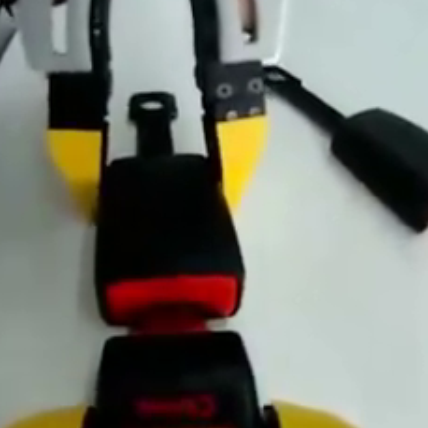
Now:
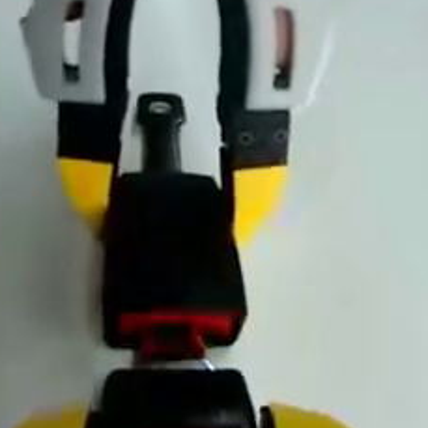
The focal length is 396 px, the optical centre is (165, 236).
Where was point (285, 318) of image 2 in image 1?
out of view
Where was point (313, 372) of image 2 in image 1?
out of view
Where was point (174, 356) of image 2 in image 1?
moved
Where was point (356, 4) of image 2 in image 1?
out of view
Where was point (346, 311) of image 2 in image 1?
out of view
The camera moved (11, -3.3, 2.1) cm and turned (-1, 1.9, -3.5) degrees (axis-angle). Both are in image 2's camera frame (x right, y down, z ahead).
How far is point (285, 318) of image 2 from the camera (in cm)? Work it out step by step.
Same point in image 1: out of view, so can't triangulate
Depth ~ 16.2 cm
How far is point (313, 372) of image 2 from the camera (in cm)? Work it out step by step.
Same point in image 1: out of view, so can't triangulate
Depth ~ 14.8 cm
